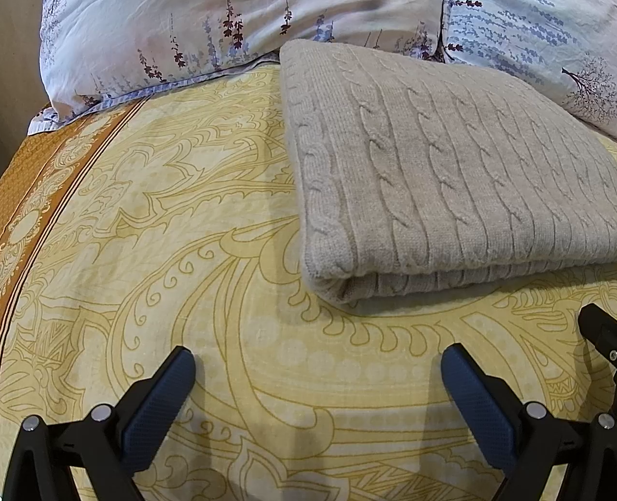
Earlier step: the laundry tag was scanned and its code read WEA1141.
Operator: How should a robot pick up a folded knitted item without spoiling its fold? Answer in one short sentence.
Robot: Grip all the folded layers together gently and lift slowly so the knit doesn't snag or unfold.
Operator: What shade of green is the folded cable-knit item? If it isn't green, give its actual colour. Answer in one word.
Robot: Beige
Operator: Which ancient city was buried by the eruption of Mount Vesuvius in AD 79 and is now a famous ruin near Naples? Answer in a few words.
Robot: Pompeii
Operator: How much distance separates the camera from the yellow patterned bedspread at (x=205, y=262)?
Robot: 13.9 centimetres
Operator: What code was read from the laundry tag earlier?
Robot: WEA1141
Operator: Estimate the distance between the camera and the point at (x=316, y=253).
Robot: 9.4 centimetres
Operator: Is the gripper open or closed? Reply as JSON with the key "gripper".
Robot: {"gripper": "open"}
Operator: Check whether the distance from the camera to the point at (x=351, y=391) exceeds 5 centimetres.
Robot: yes
